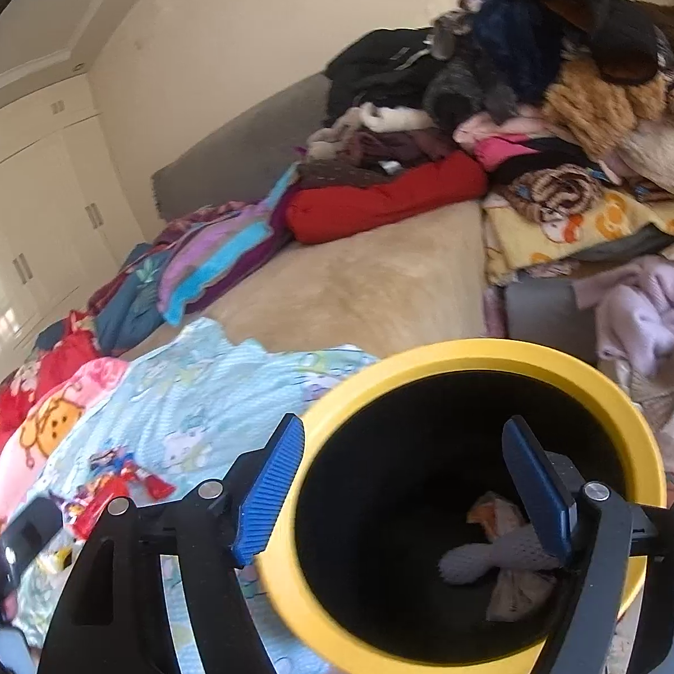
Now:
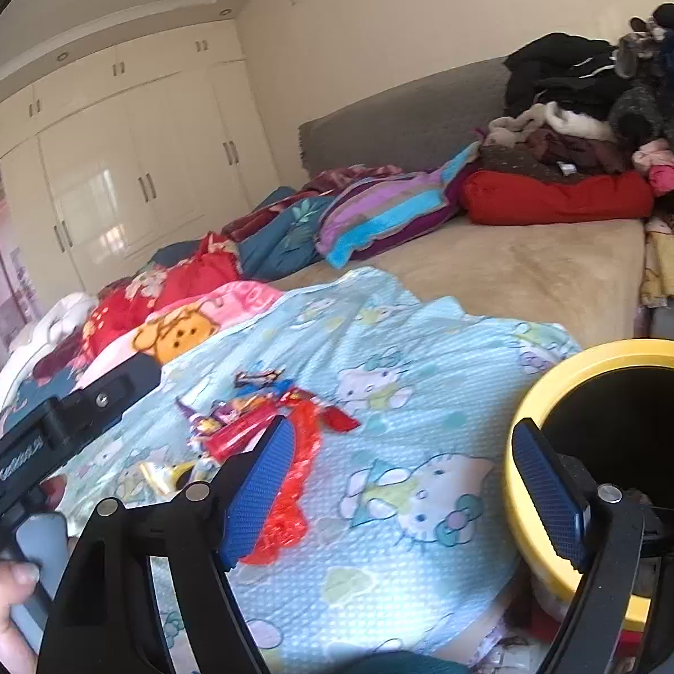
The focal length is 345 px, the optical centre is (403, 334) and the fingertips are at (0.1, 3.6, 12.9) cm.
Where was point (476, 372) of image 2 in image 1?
[261, 419]
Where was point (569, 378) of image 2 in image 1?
[341, 407]
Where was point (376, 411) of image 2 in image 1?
[185, 473]
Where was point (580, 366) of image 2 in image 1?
[354, 391]
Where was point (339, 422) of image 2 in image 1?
[157, 490]
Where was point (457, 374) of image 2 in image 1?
[245, 424]
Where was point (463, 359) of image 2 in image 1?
[252, 406]
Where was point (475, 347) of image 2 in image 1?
[262, 391]
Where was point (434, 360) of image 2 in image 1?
[229, 412]
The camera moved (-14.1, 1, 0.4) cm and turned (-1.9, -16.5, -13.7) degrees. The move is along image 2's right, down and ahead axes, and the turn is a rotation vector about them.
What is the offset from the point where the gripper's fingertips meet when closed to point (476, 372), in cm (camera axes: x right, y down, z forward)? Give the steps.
Same point in image 1: (261, 419)
Lens distortion: too large to triangulate
Depth by eye ≈ 35.7 cm
Right of the camera ≈ 7.6 cm
Down from the camera ≈ 4.1 cm
From the fingertips = (right, down, depth) − fingertips = (7.6, 4.1, 35.7) − (0.1, 3.6, 12.9) = (7.5, 0.5, 22.8) cm
Is that point where the fingertips would close? no
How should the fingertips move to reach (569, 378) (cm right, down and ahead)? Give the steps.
Same point in image 1: (341, 407)
Lens distortion: too large to triangulate
Depth by eye ≈ 28.5 cm
Right of the camera ≈ 15.1 cm
Down from the camera ≈ 4.0 cm
From the fingertips = (right, down, depth) − fingertips = (15.1, 4.0, 28.5) − (0.1, 3.6, 12.9) = (15.0, 0.4, 15.6) cm
Is that point where the fingertips would close? no
